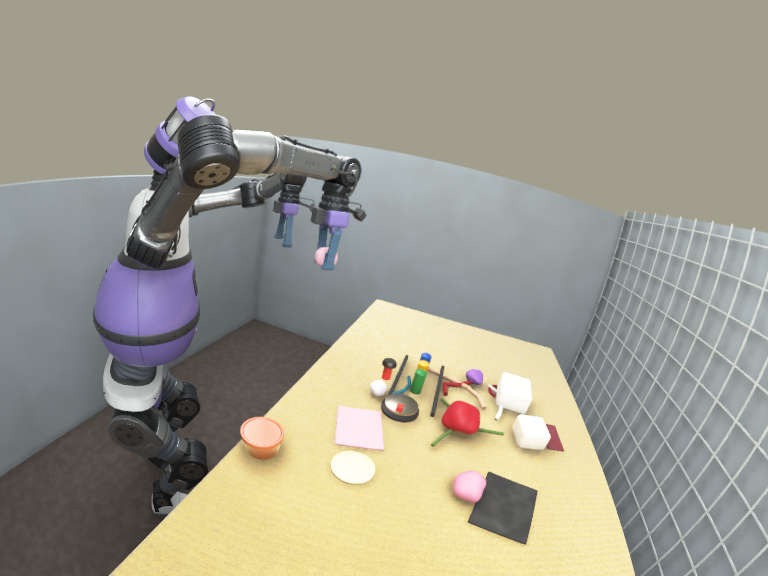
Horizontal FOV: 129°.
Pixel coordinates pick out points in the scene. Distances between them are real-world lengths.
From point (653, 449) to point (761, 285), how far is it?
82.7 cm

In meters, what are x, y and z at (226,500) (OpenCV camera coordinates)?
(-0.299, 0.403, 0.515)

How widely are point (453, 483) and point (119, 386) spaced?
1007mm

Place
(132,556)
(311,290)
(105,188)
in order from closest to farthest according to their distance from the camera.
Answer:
(132,556) < (105,188) < (311,290)

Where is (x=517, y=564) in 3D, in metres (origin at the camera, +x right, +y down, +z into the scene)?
(0.260, 0.539, 0.478)

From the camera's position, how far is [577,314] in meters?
2.158

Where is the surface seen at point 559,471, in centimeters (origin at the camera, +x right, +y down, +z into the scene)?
(47.7, 49.8, 75.3)

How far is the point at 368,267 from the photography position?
8.080ft

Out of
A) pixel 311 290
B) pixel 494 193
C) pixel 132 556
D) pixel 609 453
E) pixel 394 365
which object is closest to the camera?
pixel 132 556

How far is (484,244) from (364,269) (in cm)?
86.9

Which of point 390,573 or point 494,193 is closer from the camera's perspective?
point 390,573

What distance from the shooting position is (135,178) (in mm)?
1293

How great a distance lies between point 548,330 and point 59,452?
303.8cm

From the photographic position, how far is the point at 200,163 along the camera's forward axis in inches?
16.41

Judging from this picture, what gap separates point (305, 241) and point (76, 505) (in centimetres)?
225.0

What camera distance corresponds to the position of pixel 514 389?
1.015 m

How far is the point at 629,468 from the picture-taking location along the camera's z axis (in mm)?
1168

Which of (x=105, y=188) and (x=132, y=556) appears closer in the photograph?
(x=132, y=556)

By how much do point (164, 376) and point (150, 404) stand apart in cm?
32.0

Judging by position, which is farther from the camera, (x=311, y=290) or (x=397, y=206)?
(x=311, y=290)

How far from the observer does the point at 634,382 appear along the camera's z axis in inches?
55.47

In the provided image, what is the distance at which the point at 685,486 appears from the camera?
2.492 feet

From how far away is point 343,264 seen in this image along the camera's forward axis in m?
2.505
